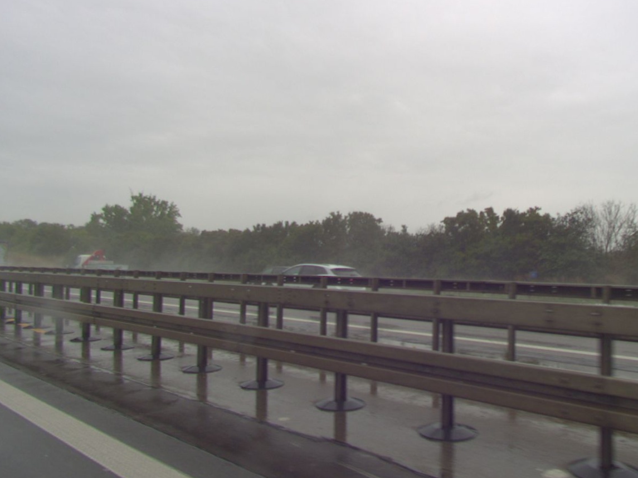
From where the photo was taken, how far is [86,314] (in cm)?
930

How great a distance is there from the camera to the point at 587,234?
2871 centimetres

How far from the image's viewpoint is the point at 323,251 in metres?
43.9

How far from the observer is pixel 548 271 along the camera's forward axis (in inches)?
1121

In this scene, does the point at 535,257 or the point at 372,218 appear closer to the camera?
the point at 535,257

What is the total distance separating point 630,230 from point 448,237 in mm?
11630

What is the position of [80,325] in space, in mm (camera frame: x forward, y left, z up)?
(10441, 4138, -1487)

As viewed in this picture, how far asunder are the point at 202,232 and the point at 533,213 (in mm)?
35703

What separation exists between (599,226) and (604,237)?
803mm

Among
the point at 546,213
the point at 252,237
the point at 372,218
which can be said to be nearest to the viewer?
the point at 546,213

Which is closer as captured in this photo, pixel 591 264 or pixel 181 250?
pixel 591 264

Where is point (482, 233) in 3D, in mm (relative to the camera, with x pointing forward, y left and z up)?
(32167, -9780, 321)

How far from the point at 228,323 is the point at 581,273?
68.9 ft

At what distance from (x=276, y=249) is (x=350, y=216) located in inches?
293

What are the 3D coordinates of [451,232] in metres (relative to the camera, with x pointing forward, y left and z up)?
(34.65, -8.47, 0.41)

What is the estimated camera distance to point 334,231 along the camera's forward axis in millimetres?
44811

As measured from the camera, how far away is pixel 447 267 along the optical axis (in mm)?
33829

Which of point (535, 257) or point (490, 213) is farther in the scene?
point (490, 213)

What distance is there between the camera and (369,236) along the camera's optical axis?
39036mm

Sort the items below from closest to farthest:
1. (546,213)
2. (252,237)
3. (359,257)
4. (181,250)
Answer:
(546,213), (359,257), (252,237), (181,250)

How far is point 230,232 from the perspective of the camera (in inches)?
2236

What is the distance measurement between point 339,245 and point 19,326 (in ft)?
105

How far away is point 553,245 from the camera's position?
28623mm
